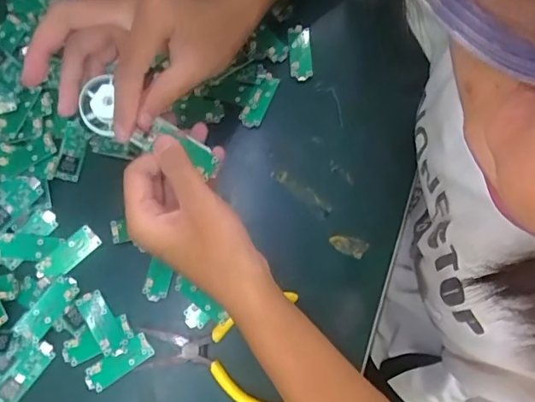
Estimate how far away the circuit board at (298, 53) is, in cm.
44.8
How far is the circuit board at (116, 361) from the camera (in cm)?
37.5
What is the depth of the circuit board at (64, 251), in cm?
39.7
